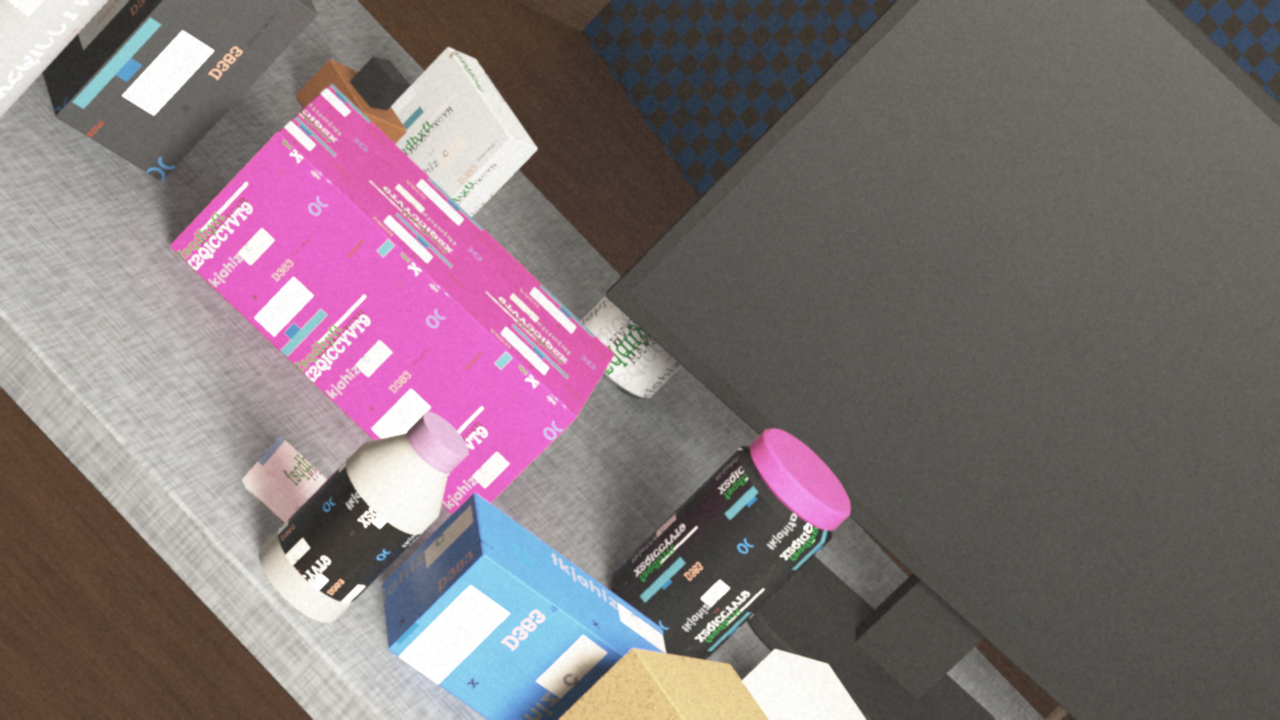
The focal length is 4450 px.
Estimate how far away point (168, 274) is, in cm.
241.7
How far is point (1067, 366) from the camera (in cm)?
268.6
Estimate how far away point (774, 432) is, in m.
2.531
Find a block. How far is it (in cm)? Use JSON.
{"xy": [379, 83], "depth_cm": 275.5}
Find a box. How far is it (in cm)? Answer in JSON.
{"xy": [461, 130], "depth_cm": 279.0}
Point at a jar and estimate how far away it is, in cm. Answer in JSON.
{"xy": [733, 543], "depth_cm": 250.7}
